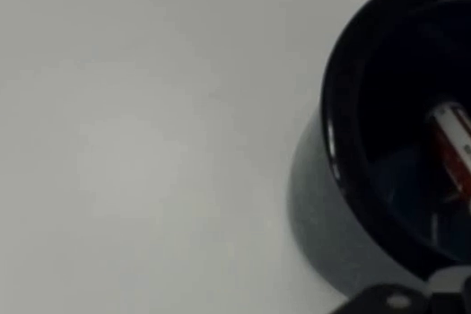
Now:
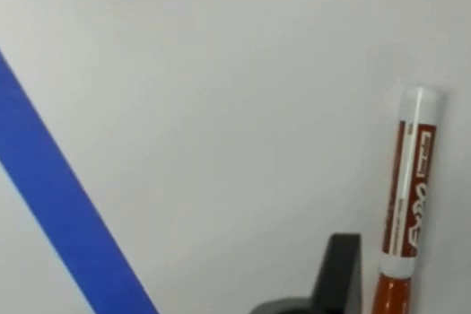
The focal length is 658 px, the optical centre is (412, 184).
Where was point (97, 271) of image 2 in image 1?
out of view
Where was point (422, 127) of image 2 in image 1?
out of view
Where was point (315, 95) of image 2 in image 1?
out of view
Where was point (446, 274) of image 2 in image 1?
out of view
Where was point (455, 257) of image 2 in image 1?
out of view
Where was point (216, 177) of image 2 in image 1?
out of view
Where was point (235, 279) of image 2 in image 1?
out of view
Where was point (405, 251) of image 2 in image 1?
out of view
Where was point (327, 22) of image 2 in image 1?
out of view
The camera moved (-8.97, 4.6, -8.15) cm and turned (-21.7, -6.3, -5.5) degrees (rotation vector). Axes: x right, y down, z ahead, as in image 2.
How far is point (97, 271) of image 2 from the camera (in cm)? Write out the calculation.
In image 1: out of view, so can't triangulate
Depth by eye ≈ 30.1 cm
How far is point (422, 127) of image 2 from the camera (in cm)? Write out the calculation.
In image 1: out of view, so can't triangulate
Depth by eye ≈ 31.2 cm
